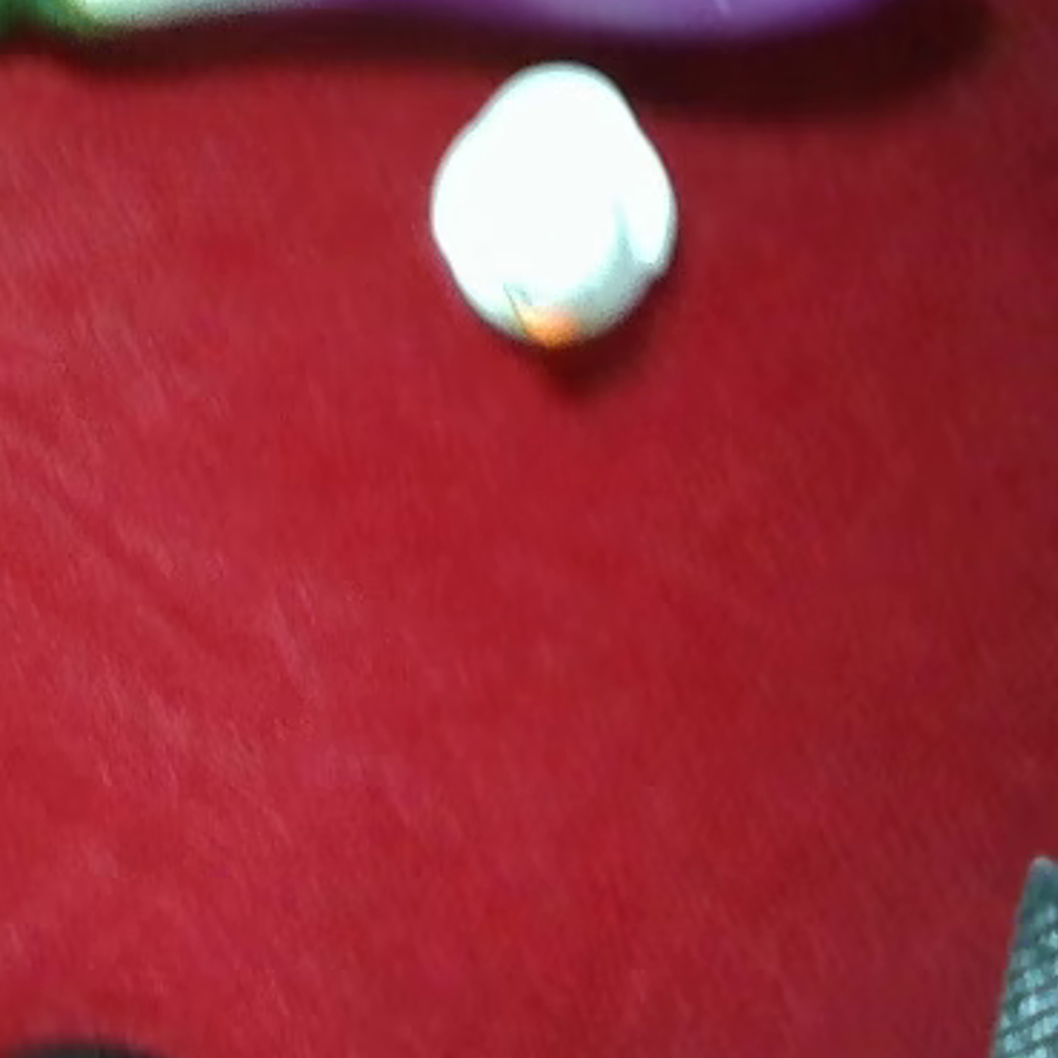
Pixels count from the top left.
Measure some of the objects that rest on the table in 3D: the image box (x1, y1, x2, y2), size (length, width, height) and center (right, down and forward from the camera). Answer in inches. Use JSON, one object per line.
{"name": "small white toy", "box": [429, 63, 678, 349], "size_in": [1.9, 1.8, 1.6], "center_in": [0.1, -2.4, 13.7]}

